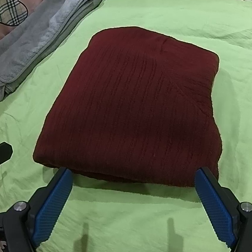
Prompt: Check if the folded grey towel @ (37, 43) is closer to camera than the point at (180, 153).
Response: nope

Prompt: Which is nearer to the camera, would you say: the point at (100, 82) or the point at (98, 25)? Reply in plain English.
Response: The point at (100, 82) is nearer the lens.

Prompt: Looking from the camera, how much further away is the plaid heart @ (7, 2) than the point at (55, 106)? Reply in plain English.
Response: 8.3 inches farther.

